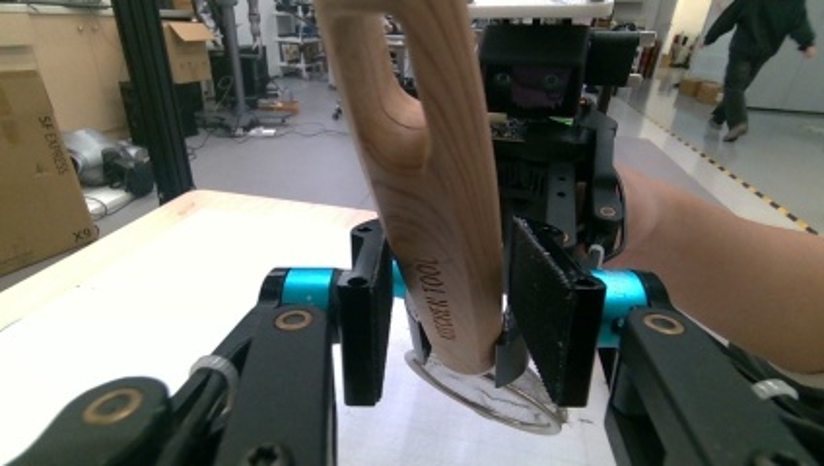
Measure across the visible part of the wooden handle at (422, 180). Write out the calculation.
Real size ≈ 2.7 cm
Endpoints: (374, 191), (491, 165)
Size in pixels = sqrt((491 - 374)^2 + (191 - 165)^2) = 120 px
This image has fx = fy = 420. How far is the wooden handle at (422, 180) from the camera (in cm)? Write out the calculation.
Depth = focal length * real size / size in pixels = 420 * 2.7 / 120 = 9.4 cm
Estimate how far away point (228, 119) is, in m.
3.250
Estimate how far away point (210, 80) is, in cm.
331.0
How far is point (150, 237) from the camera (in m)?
0.515
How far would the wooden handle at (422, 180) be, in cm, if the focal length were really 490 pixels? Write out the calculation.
Depth = focal length * real size / size in pixels = 490 * 2.7 / 120 = 11.0 cm
